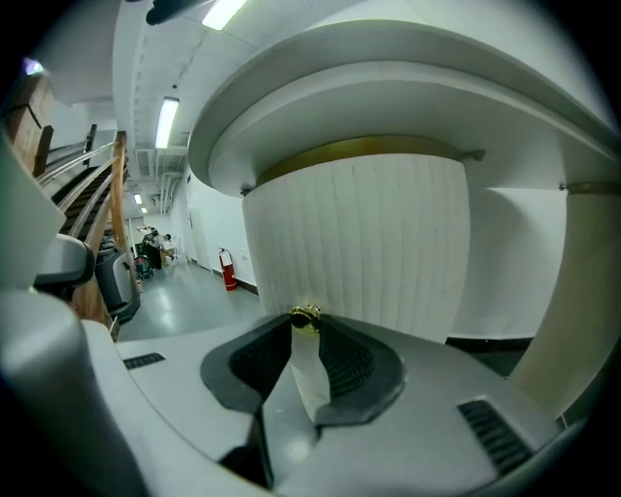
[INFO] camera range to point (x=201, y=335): 77.7 cm
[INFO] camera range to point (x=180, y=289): 159.8 cm
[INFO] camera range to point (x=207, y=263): 229.2 cm
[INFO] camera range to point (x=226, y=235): 150.2 cm
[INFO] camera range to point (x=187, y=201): 247.1 cm
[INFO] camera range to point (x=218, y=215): 154.2 cm
